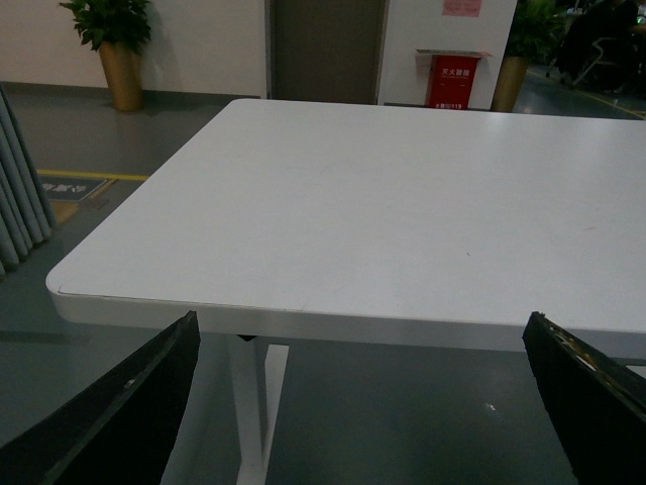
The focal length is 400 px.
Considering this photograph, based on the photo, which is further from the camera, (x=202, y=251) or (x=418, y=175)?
(x=418, y=175)

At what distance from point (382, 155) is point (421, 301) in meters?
0.311

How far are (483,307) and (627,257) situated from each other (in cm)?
17.2

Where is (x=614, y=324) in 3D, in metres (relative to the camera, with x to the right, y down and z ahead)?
(0.199, 0.052, 0.273)

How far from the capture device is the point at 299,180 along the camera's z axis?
1.535ft

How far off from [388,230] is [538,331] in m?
0.279

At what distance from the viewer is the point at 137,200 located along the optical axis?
408 mm

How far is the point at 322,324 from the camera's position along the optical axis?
0.904ft

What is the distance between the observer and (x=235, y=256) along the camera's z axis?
32.7cm

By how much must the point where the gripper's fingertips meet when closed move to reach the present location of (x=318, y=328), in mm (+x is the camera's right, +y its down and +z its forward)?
(-12, 34, 176)

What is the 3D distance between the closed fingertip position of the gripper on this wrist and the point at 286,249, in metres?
0.241

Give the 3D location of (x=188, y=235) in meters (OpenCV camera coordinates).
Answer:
(-0.117, -0.011, 0.351)

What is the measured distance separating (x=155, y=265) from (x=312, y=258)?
122mm

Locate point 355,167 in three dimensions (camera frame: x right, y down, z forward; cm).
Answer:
(4.2, -10.2, 50.9)

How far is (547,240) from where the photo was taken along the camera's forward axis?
369mm

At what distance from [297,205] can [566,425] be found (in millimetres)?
344

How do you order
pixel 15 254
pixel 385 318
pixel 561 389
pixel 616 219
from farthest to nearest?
pixel 15 254 → pixel 616 219 → pixel 385 318 → pixel 561 389

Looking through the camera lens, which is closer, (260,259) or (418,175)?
(260,259)

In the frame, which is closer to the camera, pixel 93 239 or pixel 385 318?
pixel 385 318

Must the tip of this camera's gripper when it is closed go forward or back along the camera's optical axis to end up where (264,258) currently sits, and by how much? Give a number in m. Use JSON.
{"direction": "forward", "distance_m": 0.224}

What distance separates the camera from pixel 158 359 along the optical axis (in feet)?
0.266

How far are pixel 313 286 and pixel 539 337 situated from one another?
209 mm

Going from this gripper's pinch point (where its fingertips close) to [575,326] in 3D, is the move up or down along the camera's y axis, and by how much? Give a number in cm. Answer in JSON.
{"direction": "down", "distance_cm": 3.2}

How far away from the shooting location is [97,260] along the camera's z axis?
1.028ft

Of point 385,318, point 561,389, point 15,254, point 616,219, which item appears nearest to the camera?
point 561,389

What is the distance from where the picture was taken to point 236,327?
28.1cm

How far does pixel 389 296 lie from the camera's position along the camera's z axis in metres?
0.288
